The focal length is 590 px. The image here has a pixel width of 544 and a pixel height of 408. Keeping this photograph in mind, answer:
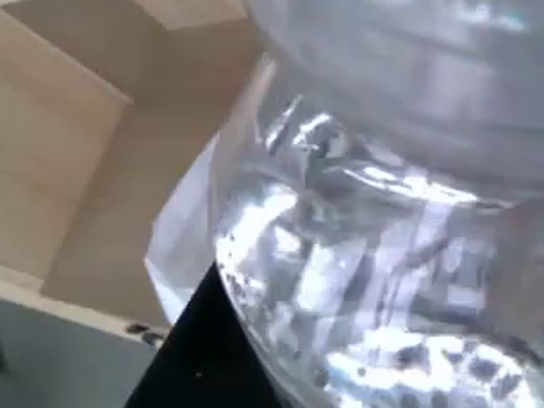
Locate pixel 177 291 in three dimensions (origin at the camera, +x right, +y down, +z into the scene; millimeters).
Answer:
(-87, 84, 586)

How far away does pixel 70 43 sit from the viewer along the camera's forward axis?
36.43 inches

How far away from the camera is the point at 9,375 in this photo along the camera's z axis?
2017 mm

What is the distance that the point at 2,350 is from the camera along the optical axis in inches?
82.33

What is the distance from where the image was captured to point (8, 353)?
81.25 inches

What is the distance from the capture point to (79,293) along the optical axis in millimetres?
869

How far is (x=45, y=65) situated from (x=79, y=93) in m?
0.060

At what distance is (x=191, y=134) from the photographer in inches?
33.90

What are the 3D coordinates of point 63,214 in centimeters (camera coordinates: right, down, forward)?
(-30.1, 1.6, 94.2)

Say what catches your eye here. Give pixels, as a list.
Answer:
- water bottle [507,252]

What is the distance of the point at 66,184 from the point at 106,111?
0.424 ft

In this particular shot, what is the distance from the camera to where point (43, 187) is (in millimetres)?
920

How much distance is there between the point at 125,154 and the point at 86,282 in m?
0.201

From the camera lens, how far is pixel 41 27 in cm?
89.6

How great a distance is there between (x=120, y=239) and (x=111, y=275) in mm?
52
